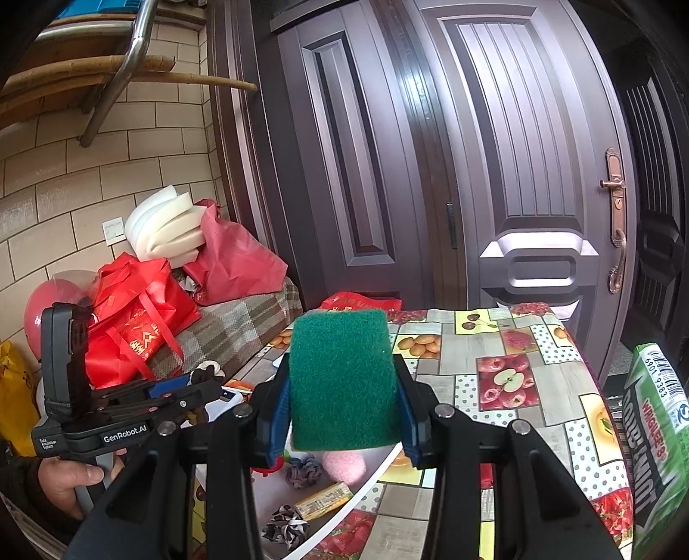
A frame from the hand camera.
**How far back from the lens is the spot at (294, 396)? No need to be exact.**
4 inches.

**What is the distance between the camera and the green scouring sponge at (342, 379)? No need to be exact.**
4 inches.

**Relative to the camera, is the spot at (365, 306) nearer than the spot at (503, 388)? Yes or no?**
No.

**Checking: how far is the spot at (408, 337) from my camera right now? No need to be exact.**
26 inches.

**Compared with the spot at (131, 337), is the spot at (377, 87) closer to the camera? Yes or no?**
No.

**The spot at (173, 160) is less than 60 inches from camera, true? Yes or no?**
Yes.

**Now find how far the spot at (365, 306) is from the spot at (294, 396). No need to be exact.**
39 inches.

